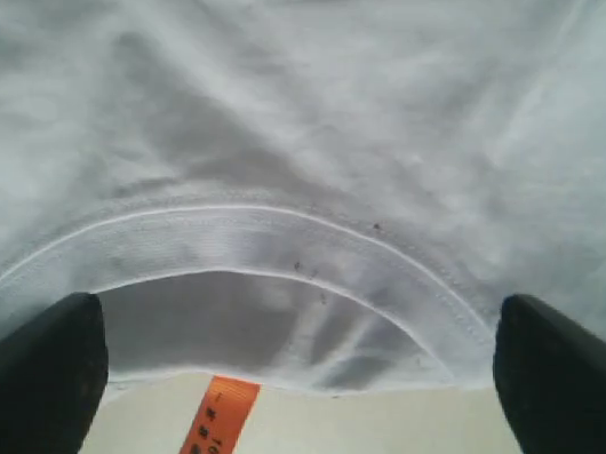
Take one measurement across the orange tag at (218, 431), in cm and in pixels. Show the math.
Physical span: about 1.5 cm
Edges: (193, 420), (237, 439)
Span in pixels = sqrt((237 - 193)^2 + (439 - 420)^2) = 48 px
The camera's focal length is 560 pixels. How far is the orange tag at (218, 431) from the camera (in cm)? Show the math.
Distance = focal length * physical span / span in pixels = 560 * 1.5 / 48 = 17.5 cm
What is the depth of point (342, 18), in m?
0.16
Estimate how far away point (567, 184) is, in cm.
17.0
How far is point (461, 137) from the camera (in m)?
0.17
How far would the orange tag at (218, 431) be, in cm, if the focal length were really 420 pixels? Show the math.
Distance = focal length * physical span / span in pixels = 420 * 1.5 / 48 = 13.1 cm
